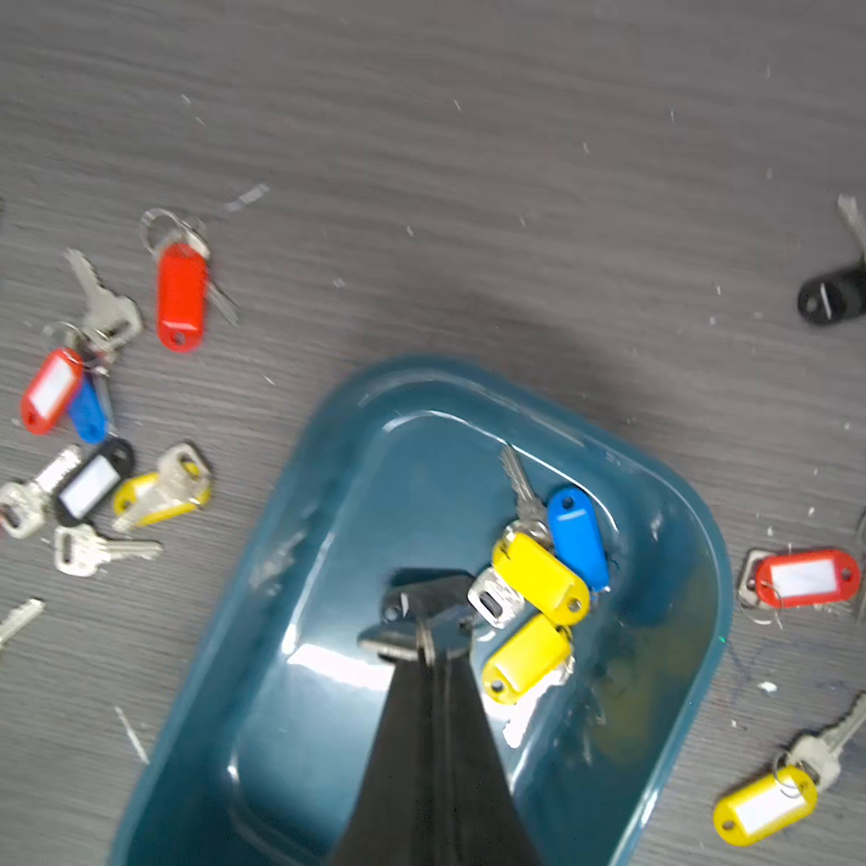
[request] Is the breadth of the red tag at pixel x=821, y=575 smaller than 5.1 cm?
A. No
B. Yes
[reply] B. Yes
[request] Give an estimate of the overall length of the red tag at pixel x=821, y=575.
A. 5.0 cm
B. 3.4 cm
[reply] A. 5.0 cm
